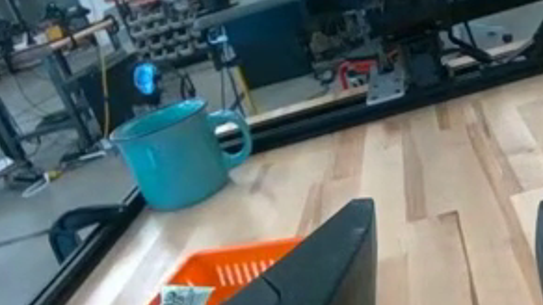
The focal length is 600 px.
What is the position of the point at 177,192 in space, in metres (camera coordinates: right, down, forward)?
(-0.079, 0.035, 0.569)

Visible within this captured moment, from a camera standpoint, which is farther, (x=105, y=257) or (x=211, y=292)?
(x=105, y=257)

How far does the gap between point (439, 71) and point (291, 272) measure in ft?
1.77

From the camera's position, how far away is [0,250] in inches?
110.23

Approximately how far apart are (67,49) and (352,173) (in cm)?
358.3

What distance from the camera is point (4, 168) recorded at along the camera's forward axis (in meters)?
3.70

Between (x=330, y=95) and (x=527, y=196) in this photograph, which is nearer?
(x=527, y=196)

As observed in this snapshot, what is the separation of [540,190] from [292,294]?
0.34 m

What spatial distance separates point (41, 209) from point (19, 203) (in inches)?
8.60

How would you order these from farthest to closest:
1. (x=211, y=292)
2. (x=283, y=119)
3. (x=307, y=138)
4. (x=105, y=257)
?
(x=283, y=119) > (x=307, y=138) > (x=105, y=257) > (x=211, y=292)

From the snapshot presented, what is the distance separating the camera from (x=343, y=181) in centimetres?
47.4

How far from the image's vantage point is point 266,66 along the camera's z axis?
2.598 ft

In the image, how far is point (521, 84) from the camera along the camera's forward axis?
1.668ft

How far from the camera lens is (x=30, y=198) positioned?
10.678 ft

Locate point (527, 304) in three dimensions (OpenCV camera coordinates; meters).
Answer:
(0.128, 0.077, 0.289)

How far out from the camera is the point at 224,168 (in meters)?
0.58

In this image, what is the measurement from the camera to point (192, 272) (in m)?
0.40

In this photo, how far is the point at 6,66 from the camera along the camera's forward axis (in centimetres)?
401.1

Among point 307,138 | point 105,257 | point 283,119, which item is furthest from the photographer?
point 283,119

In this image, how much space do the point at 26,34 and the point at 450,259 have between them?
394.9 cm

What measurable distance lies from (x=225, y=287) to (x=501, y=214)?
0.570 feet

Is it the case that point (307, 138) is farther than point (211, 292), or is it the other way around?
point (307, 138)

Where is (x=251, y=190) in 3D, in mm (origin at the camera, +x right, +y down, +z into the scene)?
(-14, 31, 521)
